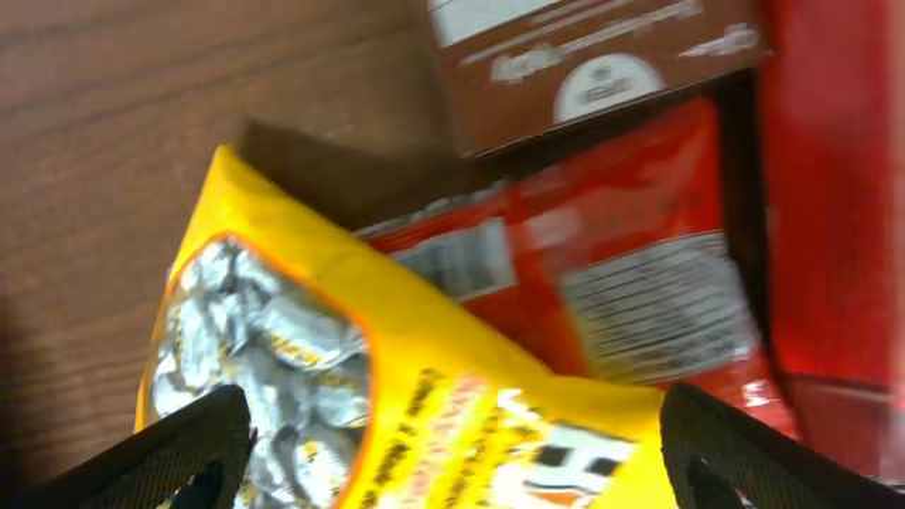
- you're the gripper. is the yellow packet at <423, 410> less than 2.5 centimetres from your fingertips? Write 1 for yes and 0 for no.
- 1
